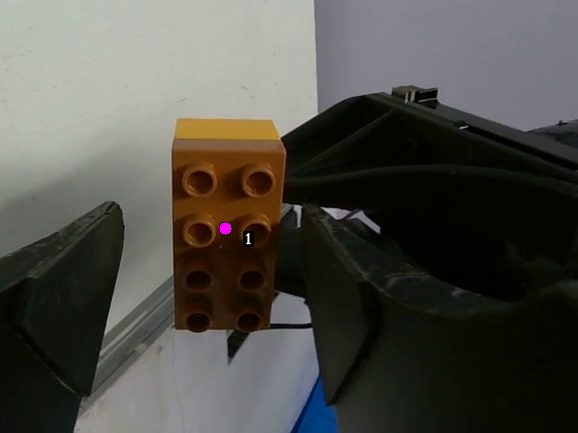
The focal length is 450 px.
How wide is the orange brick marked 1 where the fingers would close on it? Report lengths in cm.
3.1 cm

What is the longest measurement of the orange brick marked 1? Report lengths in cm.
6.8 cm

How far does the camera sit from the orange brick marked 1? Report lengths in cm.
13.2 cm

